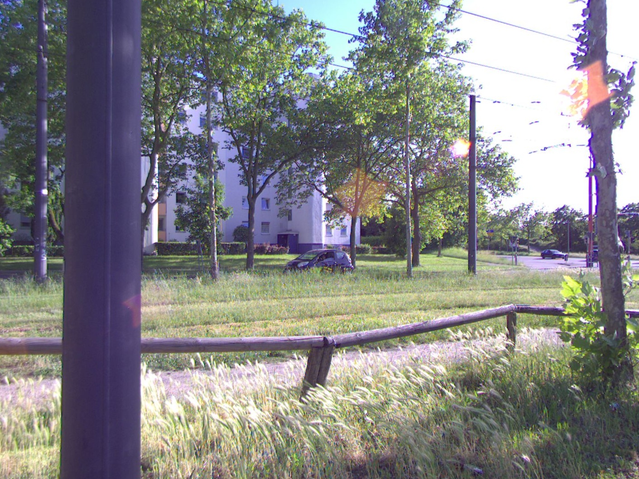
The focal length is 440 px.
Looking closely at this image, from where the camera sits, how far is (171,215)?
45053mm

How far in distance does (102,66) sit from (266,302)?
26.1ft

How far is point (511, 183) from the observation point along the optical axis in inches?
1334

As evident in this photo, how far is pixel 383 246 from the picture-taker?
5822cm

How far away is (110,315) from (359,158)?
95.6 ft

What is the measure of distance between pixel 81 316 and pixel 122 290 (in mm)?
3563

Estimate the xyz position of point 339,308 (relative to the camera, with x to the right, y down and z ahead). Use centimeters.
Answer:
(40, 141, 941)

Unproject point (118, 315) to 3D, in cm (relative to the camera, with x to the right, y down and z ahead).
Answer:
(-361, 132, 770)

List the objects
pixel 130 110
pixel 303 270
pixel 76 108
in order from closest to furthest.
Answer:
pixel 76 108 → pixel 130 110 → pixel 303 270

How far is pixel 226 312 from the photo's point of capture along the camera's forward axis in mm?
8336

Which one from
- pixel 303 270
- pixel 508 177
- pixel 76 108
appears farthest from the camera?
pixel 508 177

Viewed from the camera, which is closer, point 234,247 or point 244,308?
point 244,308

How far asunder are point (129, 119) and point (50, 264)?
2.33 ft

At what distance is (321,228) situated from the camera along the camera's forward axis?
58.4m

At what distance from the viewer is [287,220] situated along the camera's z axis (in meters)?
54.5

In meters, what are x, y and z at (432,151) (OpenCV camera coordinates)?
(7.53, -5.64, 30.64)

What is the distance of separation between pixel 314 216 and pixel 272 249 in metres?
7.47

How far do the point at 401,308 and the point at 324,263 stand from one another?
8.97 metres

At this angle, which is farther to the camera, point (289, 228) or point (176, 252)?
point (289, 228)

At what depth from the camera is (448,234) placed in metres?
68.5

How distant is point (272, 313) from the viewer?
28.5 feet

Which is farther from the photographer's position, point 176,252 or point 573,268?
point 176,252

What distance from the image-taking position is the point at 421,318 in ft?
27.0
